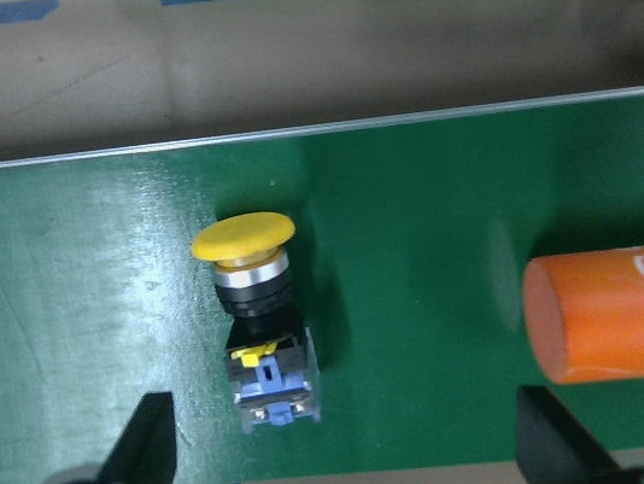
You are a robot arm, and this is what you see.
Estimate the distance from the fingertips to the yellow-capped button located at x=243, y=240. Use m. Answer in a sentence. The Euclidean distance from the gripper fingertips to the yellow-capped button located at x=243, y=240 is 0.069 m.
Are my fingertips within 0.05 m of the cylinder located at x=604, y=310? no
